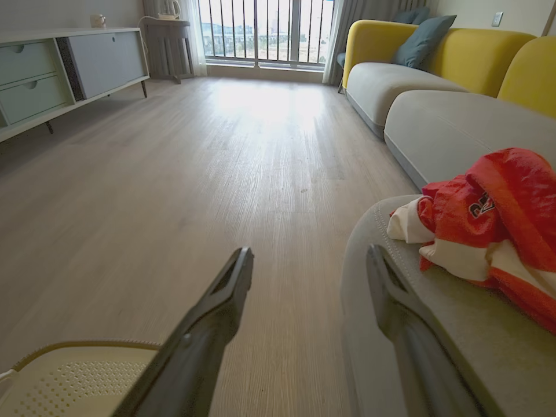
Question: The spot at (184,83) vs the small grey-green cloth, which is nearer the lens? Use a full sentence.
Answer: I don't see a small grey-green cloth.

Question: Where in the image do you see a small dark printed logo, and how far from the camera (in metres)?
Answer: (481,205), 0.27 metres

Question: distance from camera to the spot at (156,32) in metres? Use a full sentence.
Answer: The distance from the camera to the spot at (156,32) is 2.90 metres.

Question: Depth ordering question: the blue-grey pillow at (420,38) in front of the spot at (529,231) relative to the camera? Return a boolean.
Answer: False

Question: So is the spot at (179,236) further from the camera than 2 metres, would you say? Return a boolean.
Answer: False

